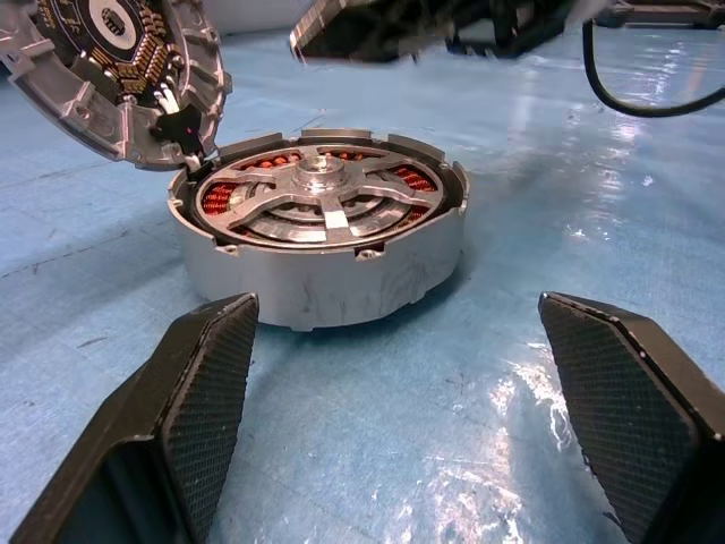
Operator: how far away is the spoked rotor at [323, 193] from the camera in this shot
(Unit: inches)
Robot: 5.4
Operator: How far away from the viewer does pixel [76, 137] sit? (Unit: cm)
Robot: 11.1
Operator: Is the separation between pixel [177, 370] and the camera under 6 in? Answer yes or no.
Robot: Yes.
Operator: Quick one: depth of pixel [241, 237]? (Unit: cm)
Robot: 11.7
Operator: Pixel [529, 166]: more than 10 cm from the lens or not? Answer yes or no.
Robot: Yes.
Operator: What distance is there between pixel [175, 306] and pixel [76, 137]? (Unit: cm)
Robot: 5.7
